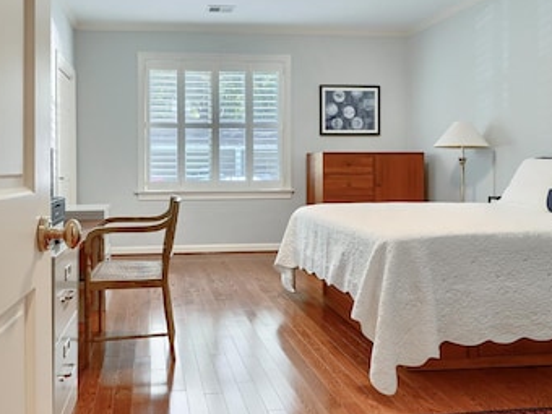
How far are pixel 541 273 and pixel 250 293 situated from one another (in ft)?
6.85

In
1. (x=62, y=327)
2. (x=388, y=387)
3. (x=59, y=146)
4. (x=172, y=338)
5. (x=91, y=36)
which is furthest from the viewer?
(x=91, y=36)

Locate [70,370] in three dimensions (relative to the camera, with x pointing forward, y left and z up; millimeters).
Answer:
(1920, 855, -677)

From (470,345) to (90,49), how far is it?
455cm

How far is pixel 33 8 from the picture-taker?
0.79m

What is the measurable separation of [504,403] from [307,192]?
3561mm

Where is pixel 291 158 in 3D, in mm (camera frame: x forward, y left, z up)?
(5658, -148, 582)

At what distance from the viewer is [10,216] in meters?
0.69

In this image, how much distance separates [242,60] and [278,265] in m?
2.72

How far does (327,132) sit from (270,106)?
2.43 ft

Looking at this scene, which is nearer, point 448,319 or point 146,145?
point 448,319

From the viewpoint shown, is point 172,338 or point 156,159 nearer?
point 172,338

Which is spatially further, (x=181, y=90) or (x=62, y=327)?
(x=181, y=90)

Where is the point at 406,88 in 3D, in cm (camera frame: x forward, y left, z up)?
(597, -152, 144)

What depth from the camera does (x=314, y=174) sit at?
5.38 metres

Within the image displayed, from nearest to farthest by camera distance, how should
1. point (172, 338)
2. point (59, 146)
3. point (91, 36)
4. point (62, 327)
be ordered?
point (62, 327) → point (172, 338) → point (59, 146) → point (91, 36)

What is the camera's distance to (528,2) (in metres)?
4.16

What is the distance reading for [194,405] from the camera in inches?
82.4

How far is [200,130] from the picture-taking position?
537 centimetres

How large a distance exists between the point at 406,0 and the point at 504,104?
1340 millimetres

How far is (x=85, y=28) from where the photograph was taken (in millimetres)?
4909

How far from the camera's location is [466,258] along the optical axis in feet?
7.74

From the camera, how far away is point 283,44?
5537mm
